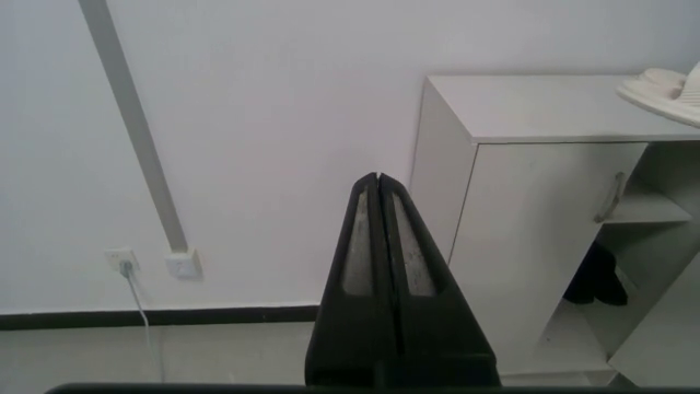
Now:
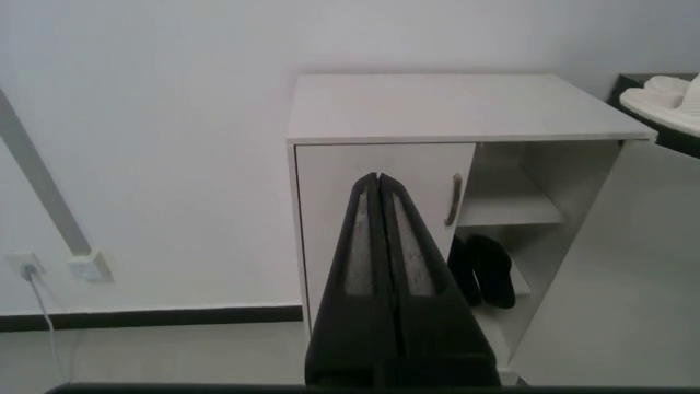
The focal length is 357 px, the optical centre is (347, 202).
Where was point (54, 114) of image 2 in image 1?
[178, 112]
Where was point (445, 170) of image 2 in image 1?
[609, 169]
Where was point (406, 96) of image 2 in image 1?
[554, 97]
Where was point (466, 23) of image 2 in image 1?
[592, 24]
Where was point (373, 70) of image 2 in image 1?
[495, 70]
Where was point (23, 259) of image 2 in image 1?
[122, 256]
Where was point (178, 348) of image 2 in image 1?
[265, 345]
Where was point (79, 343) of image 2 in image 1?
[166, 339]
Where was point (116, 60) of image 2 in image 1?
[248, 59]
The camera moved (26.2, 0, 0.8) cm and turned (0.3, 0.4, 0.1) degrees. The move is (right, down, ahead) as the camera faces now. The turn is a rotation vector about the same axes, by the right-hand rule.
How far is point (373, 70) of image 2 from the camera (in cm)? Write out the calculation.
In image 1: (495, 70)
Lens distortion: small
With the camera's turn undone = (495, 70) rotated by (-0.3, -0.4, -0.1) degrees = (492, 72)
Disparity in x = 492 - 373 = 119 px
Pixels from centre = 492 - 347 = 145 px
Depth = (focal length * move right - pixels from centre * move ahead) / disparity = (357 * 26.2 - 145 * 0.8) / 119 = (9353.4 - 116) / 119 = 9237.4 / 119 = 77.6 cm
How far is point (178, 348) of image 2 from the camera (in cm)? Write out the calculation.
In image 1: (265, 345)
Lens distortion: small
With the camera's turn undone = (265, 345) rotated by (-0.3, -0.4, -0.1) degrees = (262, 348)
Disparity in x = 262 - 178 = 84 px
Pixels from centre = 262 - 347 = -85 px
Depth = (focal length * move right - pixels from centre * move ahead) / disparity = (357 * 26.2 - (-85) * 0.8) / 84 = (9353.4 - (-68)) / 84 = 9421.4 / 84 = 112.2 cm
